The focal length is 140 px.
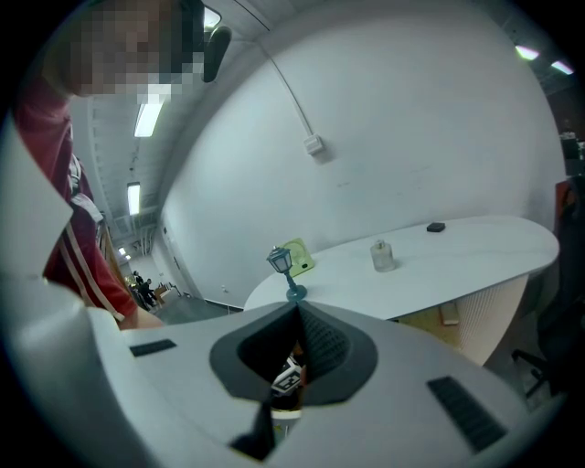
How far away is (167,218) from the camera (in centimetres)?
221.7

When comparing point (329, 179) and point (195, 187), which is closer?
point (329, 179)

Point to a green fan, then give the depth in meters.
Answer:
[300, 255], 0.684 meters

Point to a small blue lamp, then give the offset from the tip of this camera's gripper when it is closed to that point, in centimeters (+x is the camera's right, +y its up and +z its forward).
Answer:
(284, 267), offset (-2.5, -5.9, 32.8)

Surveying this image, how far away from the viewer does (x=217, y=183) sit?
118.3cm

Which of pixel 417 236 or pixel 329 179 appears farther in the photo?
pixel 329 179

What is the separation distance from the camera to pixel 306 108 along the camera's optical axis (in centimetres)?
65.8

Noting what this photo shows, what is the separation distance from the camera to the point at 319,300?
408mm

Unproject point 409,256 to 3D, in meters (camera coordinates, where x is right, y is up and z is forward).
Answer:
(0.412, -0.085, 0.410)

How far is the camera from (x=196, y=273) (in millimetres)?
2154

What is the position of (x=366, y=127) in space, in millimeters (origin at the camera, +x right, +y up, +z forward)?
(378, 551, 567)

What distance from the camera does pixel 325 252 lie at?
0.782 metres

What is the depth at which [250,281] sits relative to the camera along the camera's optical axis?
139.7cm

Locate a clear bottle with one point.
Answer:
(381, 257)

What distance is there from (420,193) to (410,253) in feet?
1.248

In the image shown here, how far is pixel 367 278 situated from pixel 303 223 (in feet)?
1.853

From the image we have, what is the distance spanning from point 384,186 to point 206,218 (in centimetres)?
170.7

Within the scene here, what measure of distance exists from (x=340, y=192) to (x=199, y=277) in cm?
263.5

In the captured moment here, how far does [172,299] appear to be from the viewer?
12.101 ft

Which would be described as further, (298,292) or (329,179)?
(329,179)
